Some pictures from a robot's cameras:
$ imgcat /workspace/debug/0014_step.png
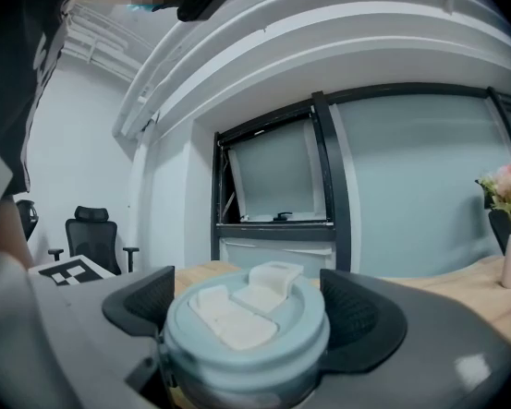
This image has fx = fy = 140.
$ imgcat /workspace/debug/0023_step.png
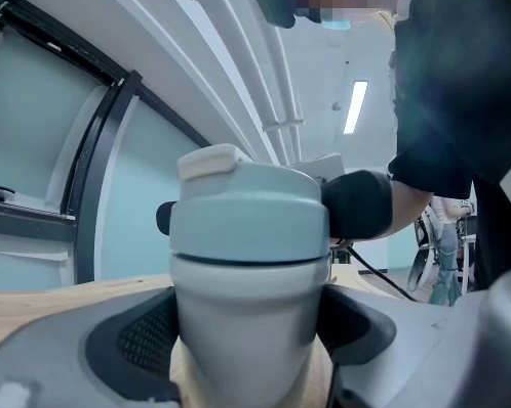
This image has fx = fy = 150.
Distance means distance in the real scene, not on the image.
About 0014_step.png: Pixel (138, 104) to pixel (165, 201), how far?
approximately 1106mm

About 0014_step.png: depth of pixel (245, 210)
approximately 1358mm

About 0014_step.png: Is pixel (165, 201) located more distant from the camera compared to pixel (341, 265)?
yes

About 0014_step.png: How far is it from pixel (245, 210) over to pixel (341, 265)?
approximately 940mm

